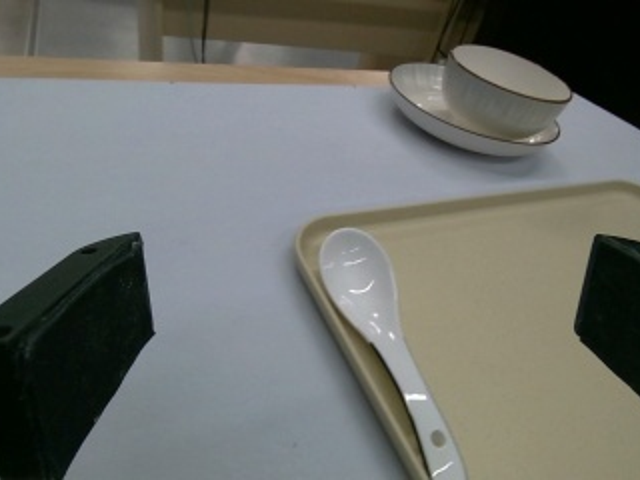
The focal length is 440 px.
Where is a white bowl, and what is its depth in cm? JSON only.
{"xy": [507, 95], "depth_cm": 36.1}
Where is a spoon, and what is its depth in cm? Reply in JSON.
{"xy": [357, 275], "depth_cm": 24.8}
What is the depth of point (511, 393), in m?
0.216
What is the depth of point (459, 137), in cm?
38.8
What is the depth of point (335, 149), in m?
0.370
